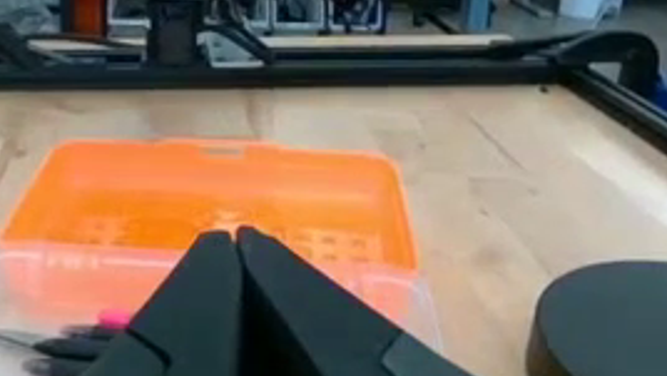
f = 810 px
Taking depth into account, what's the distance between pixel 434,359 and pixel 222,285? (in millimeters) 24mm
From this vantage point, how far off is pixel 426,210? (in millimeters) 544mm
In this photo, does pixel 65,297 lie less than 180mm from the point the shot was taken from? no
